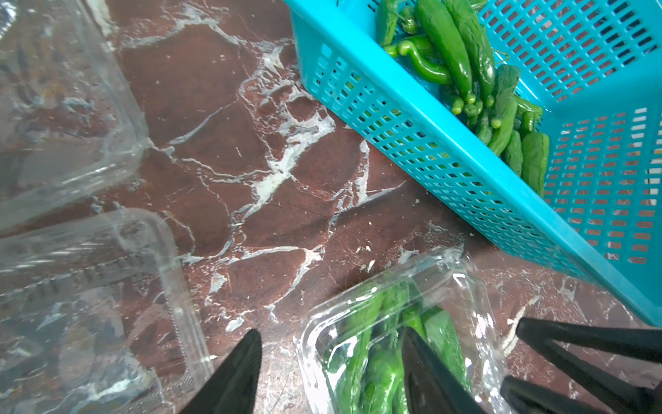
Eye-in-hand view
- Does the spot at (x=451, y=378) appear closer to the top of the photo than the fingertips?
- No.
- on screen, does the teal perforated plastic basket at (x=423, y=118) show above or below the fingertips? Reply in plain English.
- The teal perforated plastic basket at (x=423, y=118) appears above the fingertips in the frame.
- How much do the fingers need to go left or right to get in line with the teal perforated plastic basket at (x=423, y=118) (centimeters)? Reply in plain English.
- The off-center distance of the teal perforated plastic basket at (x=423, y=118) from the gripper centerline is 5.0 centimetres right.
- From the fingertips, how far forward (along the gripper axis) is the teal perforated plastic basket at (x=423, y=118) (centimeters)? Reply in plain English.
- The forward offset of the teal perforated plastic basket at (x=423, y=118) from the gripper's fingertips along the approach axis is 6.8 centimetres.
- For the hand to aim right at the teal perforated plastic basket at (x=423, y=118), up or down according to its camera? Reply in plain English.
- To be aimed dead at the teal perforated plastic basket at (x=423, y=118), I should move in my camera view up.
